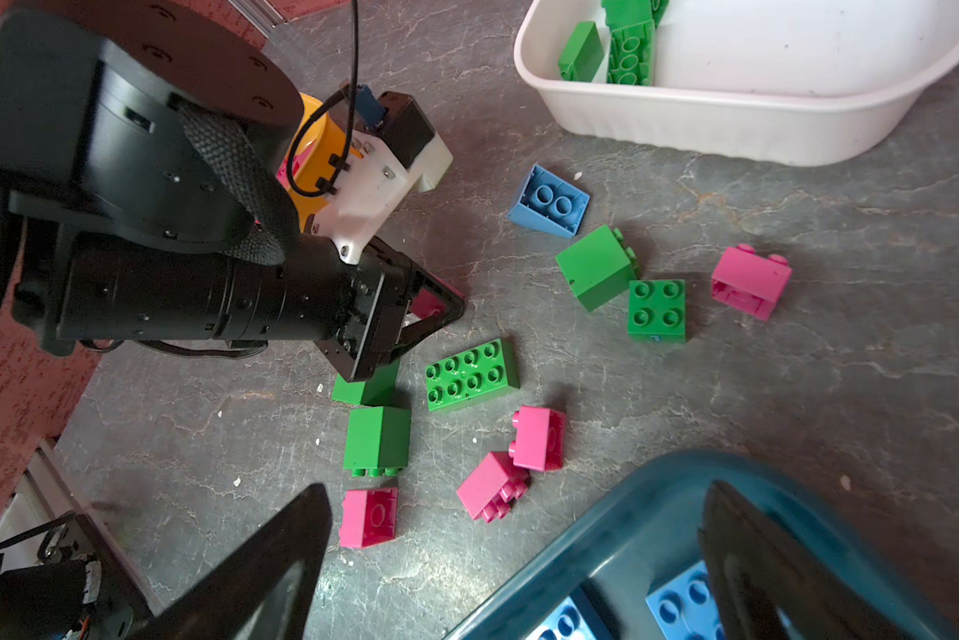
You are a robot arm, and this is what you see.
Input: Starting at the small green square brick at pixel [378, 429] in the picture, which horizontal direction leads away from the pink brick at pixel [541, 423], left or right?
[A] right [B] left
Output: [B]
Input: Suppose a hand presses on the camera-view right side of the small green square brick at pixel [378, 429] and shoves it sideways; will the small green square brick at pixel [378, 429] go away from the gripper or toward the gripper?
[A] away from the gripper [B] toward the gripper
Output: [A]
